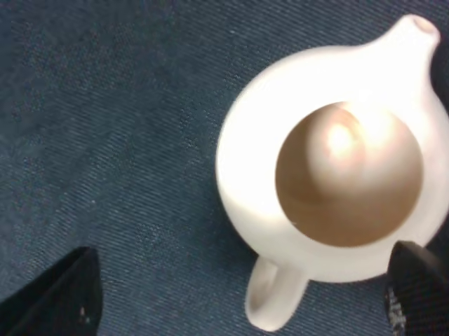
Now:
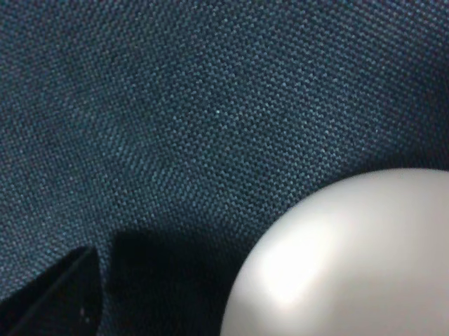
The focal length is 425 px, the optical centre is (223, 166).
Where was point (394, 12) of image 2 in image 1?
out of view
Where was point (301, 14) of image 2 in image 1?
out of view
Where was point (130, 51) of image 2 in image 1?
out of view
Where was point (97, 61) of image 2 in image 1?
out of view
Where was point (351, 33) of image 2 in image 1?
out of view
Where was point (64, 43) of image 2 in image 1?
out of view
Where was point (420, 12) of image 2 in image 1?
out of view
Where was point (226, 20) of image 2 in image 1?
out of view
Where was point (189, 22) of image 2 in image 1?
out of view
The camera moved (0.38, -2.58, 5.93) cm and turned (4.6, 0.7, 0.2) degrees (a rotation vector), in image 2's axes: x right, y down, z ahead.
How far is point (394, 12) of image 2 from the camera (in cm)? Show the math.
In image 1: out of view, so can't triangulate
Depth ≈ 12.1 cm
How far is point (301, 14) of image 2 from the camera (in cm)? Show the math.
In image 1: out of view, so can't triangulate
Depth ≈ 12.3 cm
